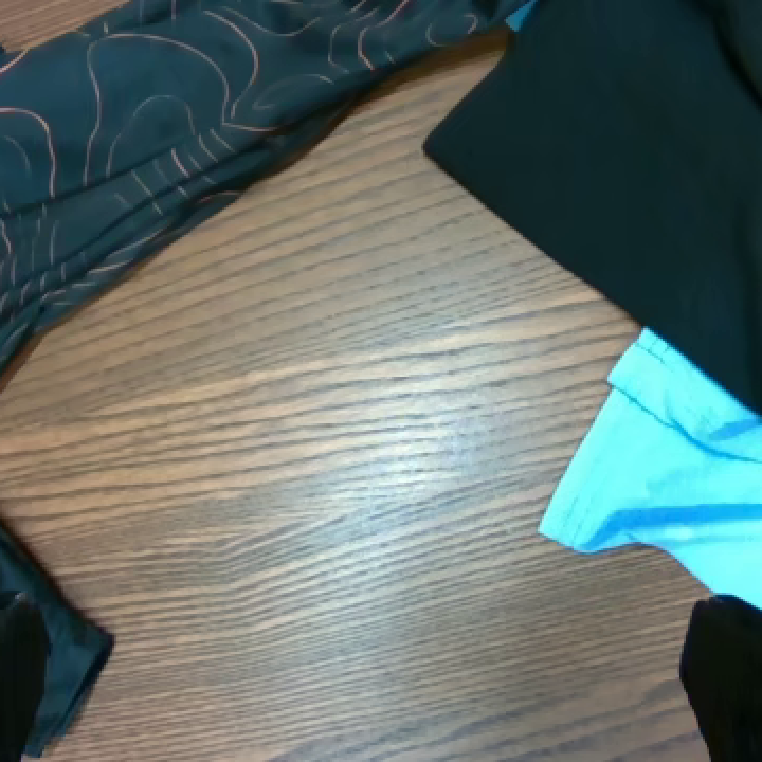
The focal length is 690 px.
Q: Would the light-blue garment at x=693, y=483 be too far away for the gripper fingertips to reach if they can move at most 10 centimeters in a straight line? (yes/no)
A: Yes
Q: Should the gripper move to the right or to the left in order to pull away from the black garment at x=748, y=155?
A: Left
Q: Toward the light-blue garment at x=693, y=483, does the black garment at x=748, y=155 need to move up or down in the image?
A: Down
